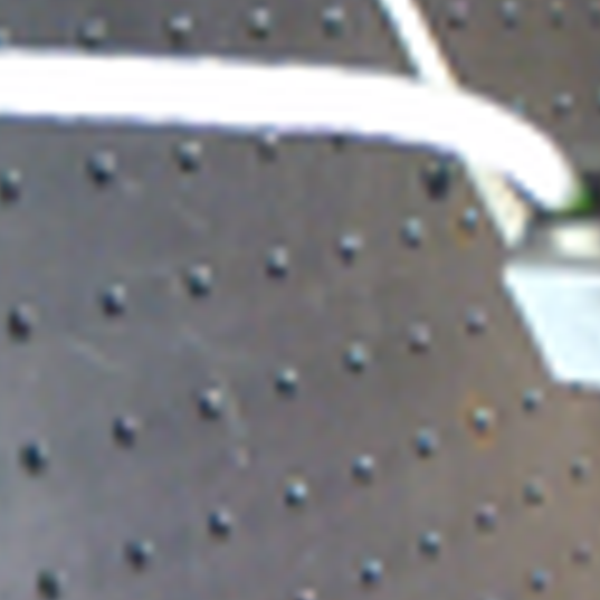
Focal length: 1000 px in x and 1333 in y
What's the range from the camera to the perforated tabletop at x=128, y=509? 0.253 m
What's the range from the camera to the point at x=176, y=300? 0.259 m
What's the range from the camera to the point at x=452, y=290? 0.315 m
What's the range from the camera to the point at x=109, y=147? 0.246 m
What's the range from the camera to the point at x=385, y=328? 0.299 m
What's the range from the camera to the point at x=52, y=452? 0.240 m
